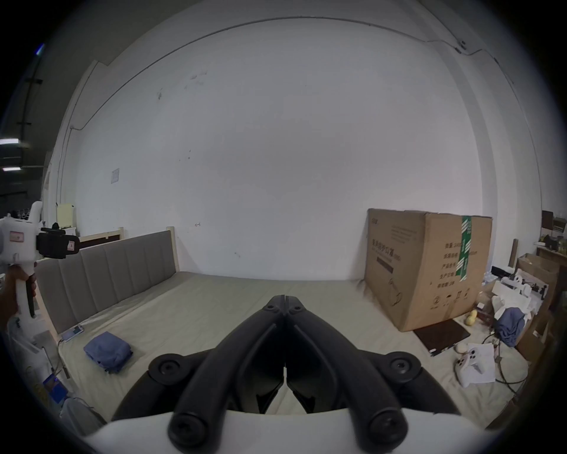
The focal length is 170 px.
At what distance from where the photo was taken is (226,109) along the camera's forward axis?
1081mm

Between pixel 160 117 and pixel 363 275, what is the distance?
7.617 ft

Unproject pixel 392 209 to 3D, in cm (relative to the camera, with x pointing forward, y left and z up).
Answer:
(102.1, -77.4, 12.7)

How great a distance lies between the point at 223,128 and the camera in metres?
1.10

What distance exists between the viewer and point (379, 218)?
0.87 m

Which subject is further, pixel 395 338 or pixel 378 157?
pixel 378 157

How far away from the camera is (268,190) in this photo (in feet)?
3.67

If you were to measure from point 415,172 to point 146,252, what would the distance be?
202.8cm

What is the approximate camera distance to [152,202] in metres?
1.25

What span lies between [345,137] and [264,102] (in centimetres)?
65.3

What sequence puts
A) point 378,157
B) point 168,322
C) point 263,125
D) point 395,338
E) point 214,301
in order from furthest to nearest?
point 263,125, point 378,157, point 214,301, point 168,322, point 395,338

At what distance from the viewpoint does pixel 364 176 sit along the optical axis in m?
1.02

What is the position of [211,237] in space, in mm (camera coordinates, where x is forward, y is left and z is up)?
(1215, 550, -80)

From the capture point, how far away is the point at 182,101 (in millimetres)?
1110

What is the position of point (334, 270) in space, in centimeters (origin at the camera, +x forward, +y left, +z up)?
(112.5, -36.4, -30.7)

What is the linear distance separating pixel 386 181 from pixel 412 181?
23.5 cm

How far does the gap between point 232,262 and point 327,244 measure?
705mm

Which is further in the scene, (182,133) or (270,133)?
(182,133)

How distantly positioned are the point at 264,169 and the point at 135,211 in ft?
4.72

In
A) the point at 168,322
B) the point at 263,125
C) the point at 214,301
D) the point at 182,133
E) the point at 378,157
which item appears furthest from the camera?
the point at 182,133

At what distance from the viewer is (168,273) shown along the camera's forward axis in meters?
1.12

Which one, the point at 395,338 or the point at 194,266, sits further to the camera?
the point at 194,266

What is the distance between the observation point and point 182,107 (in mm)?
1116
